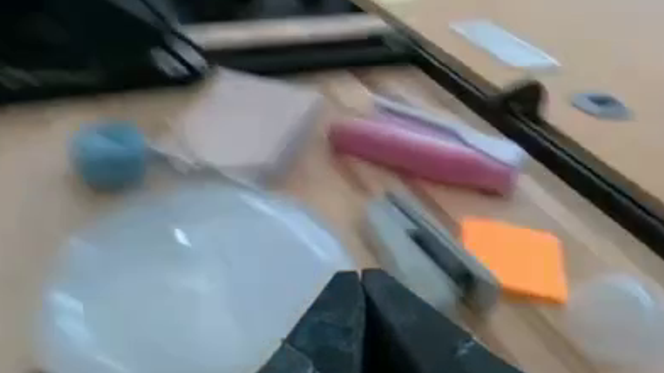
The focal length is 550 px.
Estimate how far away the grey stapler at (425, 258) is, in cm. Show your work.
Physical span: about 11.0 cm
Opposite edges: (370, 202), (475, 308)
Span in the image = sqrt((475 - 370)^2 + (308 - 202)^2) = 149 px
Depth = focal length * physical span / span in the image = 550 * 11.0 / 149 = 40.6 cm
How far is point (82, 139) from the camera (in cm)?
45.2
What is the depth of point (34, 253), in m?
0.39
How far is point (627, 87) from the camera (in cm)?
72.0
